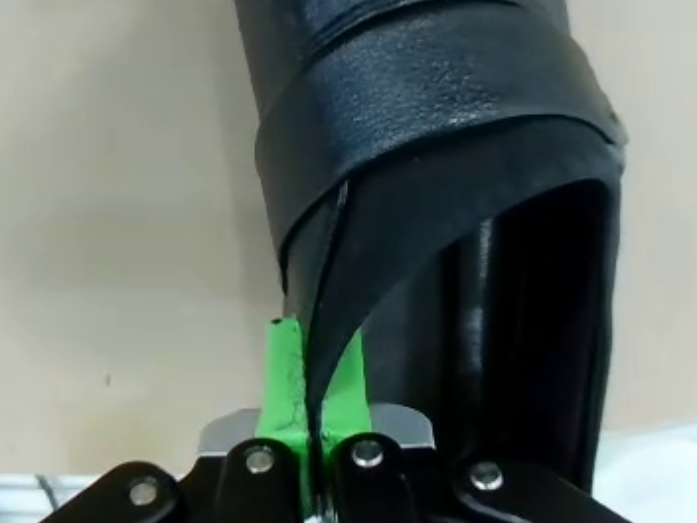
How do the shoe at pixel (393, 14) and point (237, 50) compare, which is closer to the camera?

That's the shoe at pixel (393, 14).

